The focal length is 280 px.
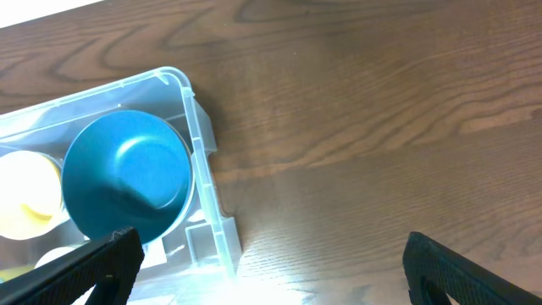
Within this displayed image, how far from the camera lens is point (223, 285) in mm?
407

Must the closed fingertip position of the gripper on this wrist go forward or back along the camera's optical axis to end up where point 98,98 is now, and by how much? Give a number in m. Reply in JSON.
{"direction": "forward", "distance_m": 0.218}

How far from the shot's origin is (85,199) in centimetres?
35.4

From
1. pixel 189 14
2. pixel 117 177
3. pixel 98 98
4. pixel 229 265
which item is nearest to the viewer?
pixel 229 265

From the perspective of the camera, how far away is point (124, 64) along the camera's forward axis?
0.451 metres

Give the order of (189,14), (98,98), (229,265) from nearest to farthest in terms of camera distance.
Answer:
(229,265)
(98,98)
(189,14)

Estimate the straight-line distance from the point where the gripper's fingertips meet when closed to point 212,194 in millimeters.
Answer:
205

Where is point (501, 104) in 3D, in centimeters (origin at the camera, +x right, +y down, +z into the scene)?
(33.4, -6.7, 39.0)

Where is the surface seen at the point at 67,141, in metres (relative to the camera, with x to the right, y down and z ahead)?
(-0.293, -0.015, 0.396)

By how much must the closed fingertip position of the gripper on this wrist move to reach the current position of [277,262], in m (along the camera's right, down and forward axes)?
(0.013, 0.128, 0.308)

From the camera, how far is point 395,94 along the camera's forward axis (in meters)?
0.406

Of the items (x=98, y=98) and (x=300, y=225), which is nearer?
(x=98, y=98)

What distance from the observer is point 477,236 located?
37.9cm

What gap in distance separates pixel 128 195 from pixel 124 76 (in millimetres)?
197

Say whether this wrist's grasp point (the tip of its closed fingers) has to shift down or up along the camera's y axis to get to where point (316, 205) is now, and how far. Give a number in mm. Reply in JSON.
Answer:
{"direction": "down", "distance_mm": 45}

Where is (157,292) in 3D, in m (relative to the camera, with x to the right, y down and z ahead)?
(-0.168, 0.215, 0.415)

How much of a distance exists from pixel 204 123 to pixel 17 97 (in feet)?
1.173

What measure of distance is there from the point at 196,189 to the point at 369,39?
0.346 m

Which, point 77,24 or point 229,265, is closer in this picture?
point 229,265

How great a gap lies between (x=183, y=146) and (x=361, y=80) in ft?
0.899

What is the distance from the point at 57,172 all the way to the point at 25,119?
0.264 ft

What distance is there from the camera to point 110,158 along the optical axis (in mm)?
384

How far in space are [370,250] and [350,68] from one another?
0.884 ft

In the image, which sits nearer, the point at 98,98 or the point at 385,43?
the point at 98,98

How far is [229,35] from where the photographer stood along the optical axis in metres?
0.438

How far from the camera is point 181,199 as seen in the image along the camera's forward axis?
15.03 inches

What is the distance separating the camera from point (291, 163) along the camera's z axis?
41.3cm
